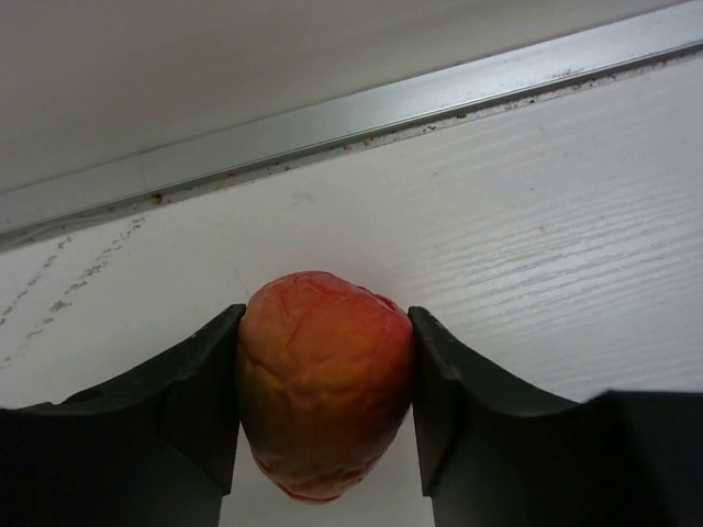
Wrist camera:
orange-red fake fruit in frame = YES
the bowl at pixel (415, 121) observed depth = Not in frame
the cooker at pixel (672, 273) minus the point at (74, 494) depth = Not in frame
